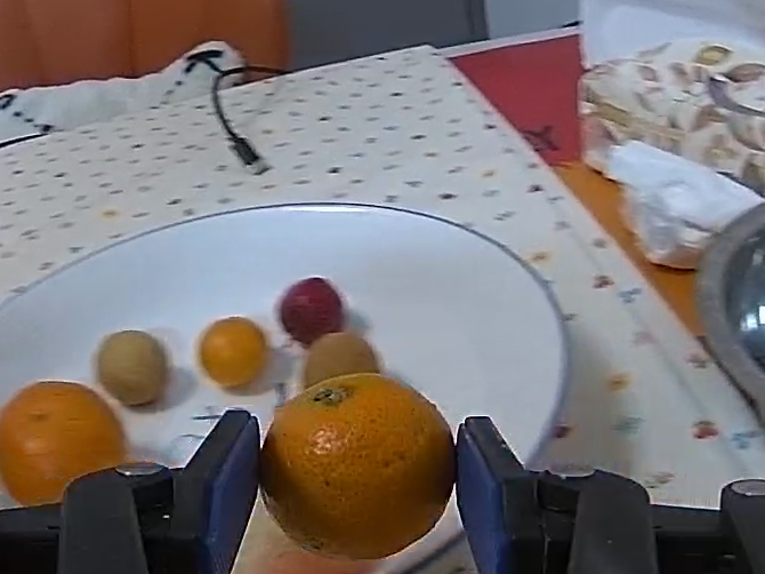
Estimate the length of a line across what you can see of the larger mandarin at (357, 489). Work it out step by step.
Real size ≈ 2.8 cm
Opposite edges: (357, 374), (357, 559)
Size in pixels = 559 − 374 = 185 px
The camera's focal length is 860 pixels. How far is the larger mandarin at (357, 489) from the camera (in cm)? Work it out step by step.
Depth = focal length × real size ÷ size in pixels = 860 × 2.8 ÷ 185 = 13.0 cm
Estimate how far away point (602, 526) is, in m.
0.08
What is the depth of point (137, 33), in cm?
104.8
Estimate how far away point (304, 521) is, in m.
0.12
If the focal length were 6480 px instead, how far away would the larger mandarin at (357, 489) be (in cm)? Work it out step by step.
Depth = focal length × real size ÷ size in pixels = 6480 × 2.8 ÷ 185 = 98.1 cm
